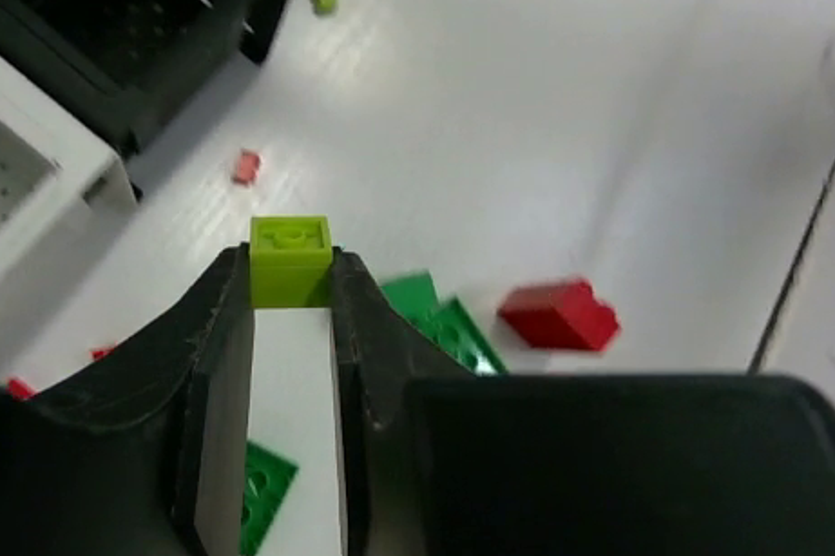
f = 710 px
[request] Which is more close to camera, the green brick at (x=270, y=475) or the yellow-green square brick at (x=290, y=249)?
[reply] It's the yellow-green square brick.
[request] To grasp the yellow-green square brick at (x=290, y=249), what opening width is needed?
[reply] Around 0.6in, I'd say.
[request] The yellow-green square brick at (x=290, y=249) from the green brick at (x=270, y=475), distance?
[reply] Close to 9.1in.
